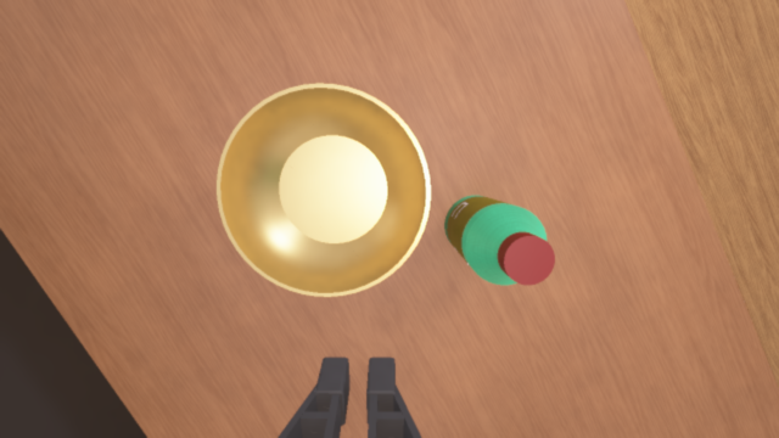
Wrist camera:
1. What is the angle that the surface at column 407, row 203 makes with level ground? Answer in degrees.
50
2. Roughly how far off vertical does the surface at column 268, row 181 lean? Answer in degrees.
51
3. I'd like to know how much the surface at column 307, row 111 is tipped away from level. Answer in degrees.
52
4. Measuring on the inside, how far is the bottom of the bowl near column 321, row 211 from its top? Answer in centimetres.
4.9
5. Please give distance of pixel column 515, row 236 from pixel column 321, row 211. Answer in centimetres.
18.1
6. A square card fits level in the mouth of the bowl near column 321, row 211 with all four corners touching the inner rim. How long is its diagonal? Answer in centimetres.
16.0
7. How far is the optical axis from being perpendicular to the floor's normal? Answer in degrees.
82
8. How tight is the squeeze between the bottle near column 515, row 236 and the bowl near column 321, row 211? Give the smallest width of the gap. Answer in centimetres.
2.5
